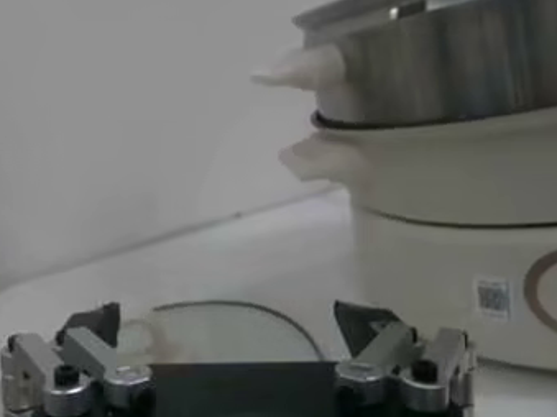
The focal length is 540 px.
How much further away from here is the spot at (73, 219) than the spot at (536, 41)? Roughly is fine. 44 cm
Please give distance of the spot at (372, 160) from the spot at (377, 229). Roughly is fine. 5 cm
How far into the scene is the spot at (377, 229), counting from the camera? Roughly is fine. 35 cm
What's the range from the camera to the spot at (342, 12)? Roughly is fine. 30 cm
How far is the spot at (216, 18) from me, looking through this camera? Roughly is fine. 65 cm
What is the direct line distance between the spot at (216, 18) and the spot at (73, 219)? Roughly is fine. 32 cm
What is the depth value of the spot at (541, 160)? Roughly is fine. 26 cm
Please tell me the depth of the spot at (372, 160) as seen from the camera. Roughly is fine. 32 cm
